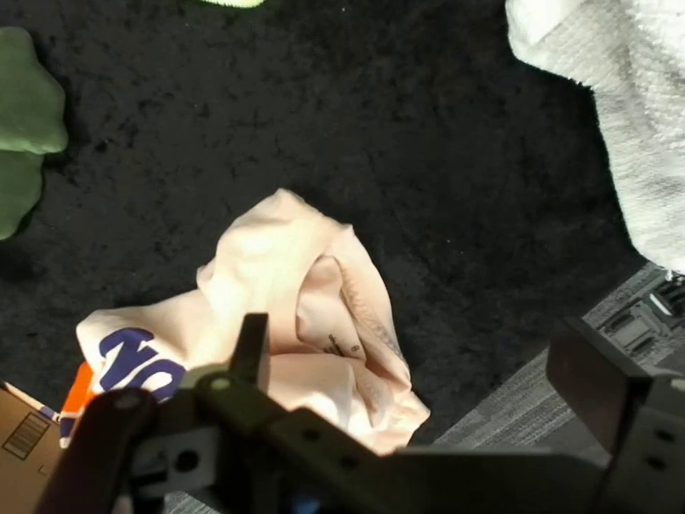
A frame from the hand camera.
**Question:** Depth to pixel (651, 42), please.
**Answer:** 216 mm

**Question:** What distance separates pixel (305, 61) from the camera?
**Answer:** 280 mm

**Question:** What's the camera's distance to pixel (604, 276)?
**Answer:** 326 mm

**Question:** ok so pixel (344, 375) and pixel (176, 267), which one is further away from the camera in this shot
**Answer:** Pixel (176, 267)

